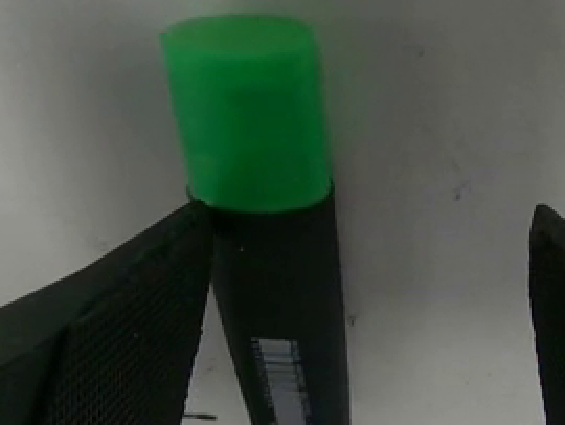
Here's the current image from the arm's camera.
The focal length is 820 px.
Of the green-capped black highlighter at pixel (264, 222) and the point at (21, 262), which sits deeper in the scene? The point at (21, 262)
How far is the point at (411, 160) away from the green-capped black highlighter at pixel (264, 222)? 3.0 centimetres
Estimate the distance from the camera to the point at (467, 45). 13.9 centimetres
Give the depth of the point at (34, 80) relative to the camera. 16.2 centimetres
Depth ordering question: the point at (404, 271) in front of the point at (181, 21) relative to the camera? No
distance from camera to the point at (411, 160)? 15.7 centimetres
